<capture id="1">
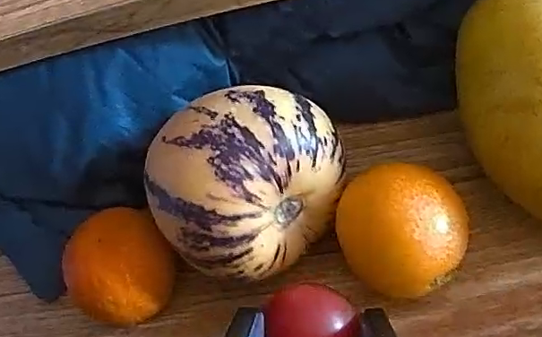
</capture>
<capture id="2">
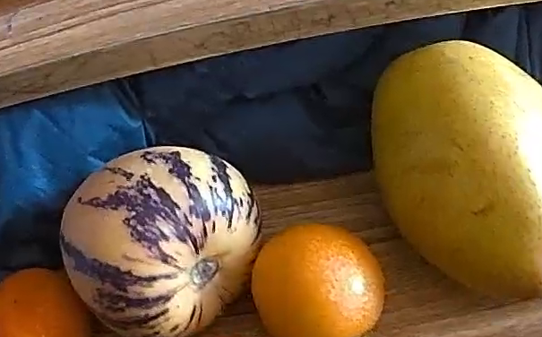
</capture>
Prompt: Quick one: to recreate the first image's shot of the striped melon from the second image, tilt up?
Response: No.

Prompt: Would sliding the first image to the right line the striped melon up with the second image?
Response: No.

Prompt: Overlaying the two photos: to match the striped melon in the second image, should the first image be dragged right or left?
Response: Left.

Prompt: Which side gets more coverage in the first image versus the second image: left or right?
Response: Left.

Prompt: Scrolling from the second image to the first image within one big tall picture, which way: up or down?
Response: Down.

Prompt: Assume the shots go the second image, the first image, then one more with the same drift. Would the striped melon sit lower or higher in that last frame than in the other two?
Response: Higher.

